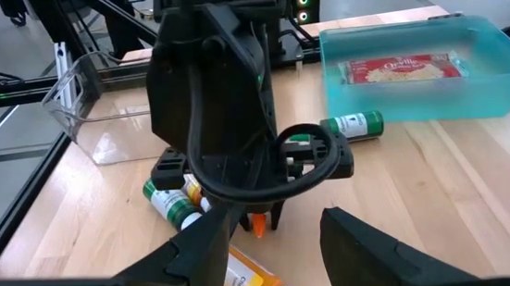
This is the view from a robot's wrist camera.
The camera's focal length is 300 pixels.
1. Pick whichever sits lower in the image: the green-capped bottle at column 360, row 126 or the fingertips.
the fingertips
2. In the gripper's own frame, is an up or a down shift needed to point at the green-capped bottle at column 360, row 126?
down
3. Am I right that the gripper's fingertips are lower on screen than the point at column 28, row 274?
no
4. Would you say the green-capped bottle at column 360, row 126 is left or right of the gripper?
right
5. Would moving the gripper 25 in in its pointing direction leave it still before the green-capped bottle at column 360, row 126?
no
